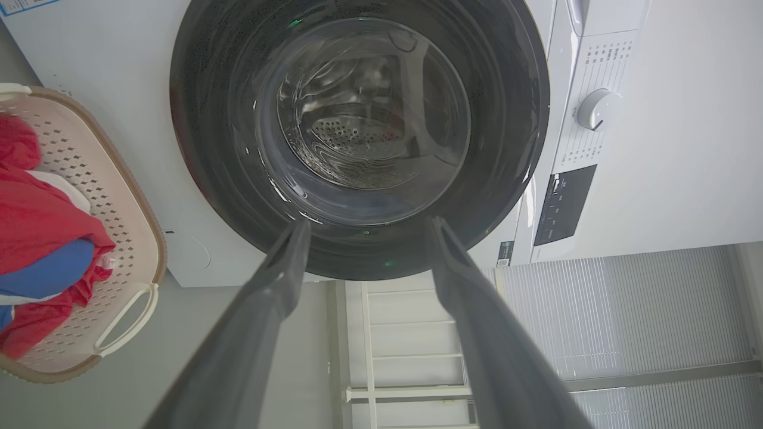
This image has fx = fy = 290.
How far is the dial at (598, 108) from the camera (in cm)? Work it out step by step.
Actual size ≈ 5.7 cm
Edge pixels: (589, 128), (608, 90)
Apparent size = √((608 − 589)² + (128 − 90)²) = 42 px
Distance = focal length × actual size / apparent size = 290 × 5.7 / 42 = 39.4 cm
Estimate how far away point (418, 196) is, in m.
0.49
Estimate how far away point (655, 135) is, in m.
0.46
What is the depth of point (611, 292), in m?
1.81
